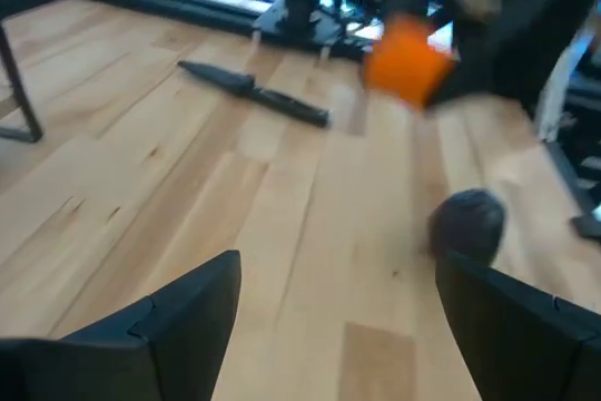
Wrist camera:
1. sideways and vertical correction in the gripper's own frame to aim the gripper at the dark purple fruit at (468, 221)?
99 millimeters to the right / 43 millimeters down
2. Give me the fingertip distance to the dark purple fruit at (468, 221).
176 millimeters
